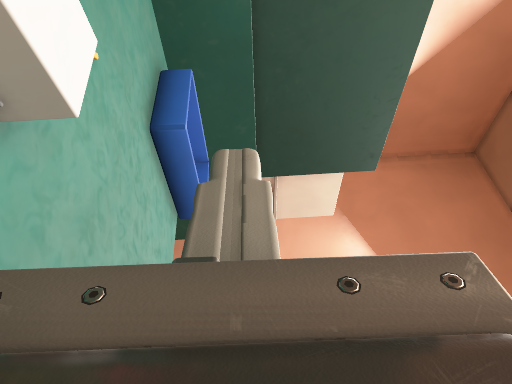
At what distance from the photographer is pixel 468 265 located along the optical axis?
7.5cm

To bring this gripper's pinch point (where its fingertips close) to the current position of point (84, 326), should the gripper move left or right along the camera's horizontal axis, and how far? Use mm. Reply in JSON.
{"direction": "left", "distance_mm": 22}

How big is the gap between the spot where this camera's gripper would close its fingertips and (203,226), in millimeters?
59

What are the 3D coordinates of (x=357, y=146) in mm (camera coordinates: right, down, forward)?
(354, -159, 1249)

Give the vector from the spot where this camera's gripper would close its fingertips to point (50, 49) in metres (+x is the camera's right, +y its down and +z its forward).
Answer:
(-0.110, -0.072, 0.044)

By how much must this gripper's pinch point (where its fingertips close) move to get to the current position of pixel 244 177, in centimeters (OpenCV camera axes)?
(0.4, 0.5, -2.9)

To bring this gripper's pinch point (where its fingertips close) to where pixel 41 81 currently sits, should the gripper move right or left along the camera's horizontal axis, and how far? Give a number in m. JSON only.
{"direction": "left", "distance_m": 0.117}

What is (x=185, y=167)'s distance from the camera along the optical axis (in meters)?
0.742

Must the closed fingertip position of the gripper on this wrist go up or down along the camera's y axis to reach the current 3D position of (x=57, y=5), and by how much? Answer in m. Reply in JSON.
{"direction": "up", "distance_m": 0.103}

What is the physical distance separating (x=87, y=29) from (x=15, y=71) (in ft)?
0.252

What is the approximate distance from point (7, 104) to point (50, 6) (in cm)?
6.6

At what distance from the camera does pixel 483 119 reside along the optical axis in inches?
92.51

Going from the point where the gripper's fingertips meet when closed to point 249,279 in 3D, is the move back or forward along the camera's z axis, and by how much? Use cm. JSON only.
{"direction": "back", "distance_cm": 9.0}

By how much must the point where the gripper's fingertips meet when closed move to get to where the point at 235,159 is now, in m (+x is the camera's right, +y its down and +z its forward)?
(0.000, -0.003, -0.015)

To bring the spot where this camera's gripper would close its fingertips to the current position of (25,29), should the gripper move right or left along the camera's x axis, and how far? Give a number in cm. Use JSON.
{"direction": "left", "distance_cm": 11.0}

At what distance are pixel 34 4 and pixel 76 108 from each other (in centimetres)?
6.2

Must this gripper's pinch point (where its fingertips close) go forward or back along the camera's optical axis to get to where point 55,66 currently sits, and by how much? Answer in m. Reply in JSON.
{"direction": "forward", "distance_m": 0.048}

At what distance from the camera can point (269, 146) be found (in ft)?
4.018

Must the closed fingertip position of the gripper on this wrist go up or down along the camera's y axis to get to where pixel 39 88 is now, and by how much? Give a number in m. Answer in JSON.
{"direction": "up", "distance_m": 0.051}

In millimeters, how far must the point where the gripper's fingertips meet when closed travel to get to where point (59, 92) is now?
133
